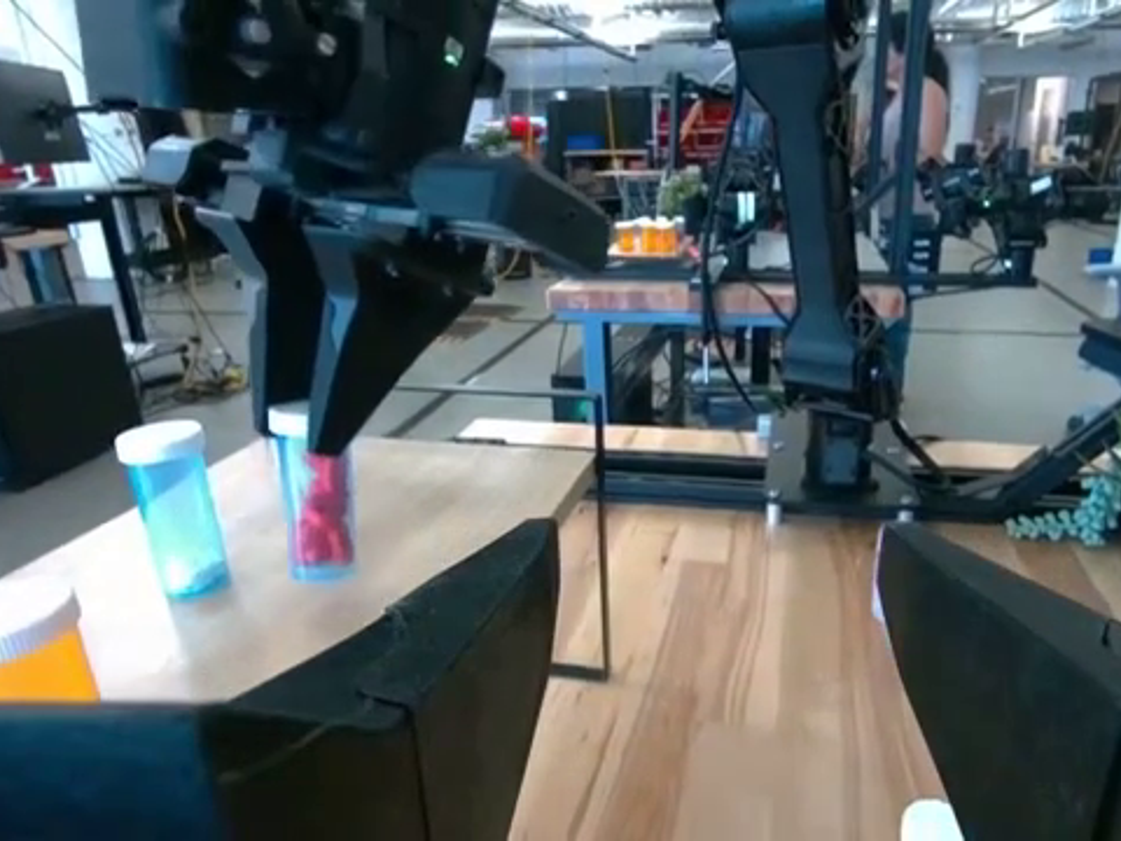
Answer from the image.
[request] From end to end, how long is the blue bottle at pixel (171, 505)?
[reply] 6.8 cm
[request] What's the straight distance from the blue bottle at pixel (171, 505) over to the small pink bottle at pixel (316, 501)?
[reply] 5.6 cm
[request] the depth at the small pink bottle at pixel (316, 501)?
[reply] 26.9 cm
